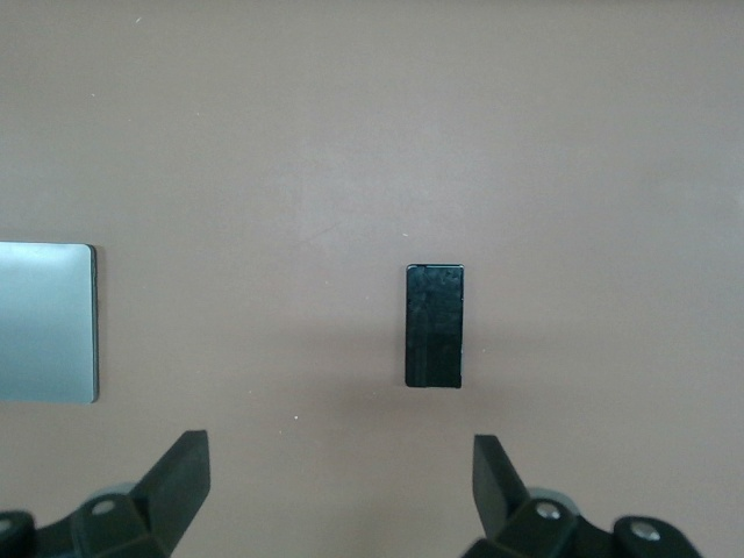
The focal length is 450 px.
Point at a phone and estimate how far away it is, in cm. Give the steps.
Position in the image: (435, 326)
Opposite edges: (433, 386), (435, 264)
Apparent size = √((435 - 433)² + (386 - 264)²) = 122 px
Physical size ≈ 15.6 cm
Depth = focal length × physical size / apparent size = 450 × 15.6 / 122 = 57.5 cm
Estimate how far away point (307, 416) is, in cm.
59.2
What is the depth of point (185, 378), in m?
0.59
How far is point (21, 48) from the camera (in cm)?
57.5
